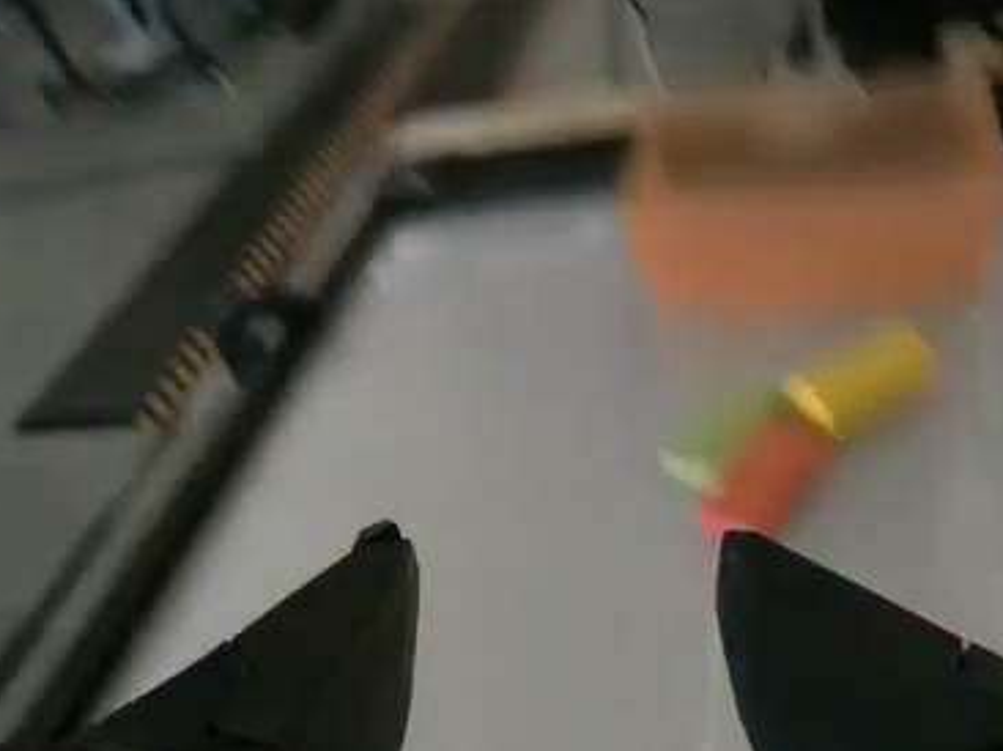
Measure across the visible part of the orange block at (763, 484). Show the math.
Actual size ≈ 2.9 cm
Opposite edges: (737, 465), (793, 508)
Size in pixels = sqrt((793 - 737)^2 + (508 - 465)^2) = 71 px
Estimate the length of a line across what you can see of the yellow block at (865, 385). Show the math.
Actual size ≈ 3.5 cm
Opposite edges: (847, 348), (881, 417)
Size in pixels = sqrt((881 - 847)^2 + (417 - 348)^2) = 77 px
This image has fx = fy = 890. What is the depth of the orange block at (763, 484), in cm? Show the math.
Distance = focal length * actual size / size in pixels = 890 * 2.9 / 71 = 36.4 cm
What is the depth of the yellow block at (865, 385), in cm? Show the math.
Distance = focal length * actual size / size in pixels = 890 * 3.5 / 77 = 40.5 cm
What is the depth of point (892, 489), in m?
0.370
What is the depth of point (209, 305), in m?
2.377
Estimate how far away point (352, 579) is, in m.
0.090
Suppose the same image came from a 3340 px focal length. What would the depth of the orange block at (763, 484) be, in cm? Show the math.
Distance = focal length * actual size / size in pixels = 3340 * 2.9 / 71 = 136.4 cm
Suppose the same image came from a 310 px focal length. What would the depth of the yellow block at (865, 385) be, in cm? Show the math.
Distance = focal length * actual size / size in pixels = 310 * 3.5 / 77 = 14.1 cm
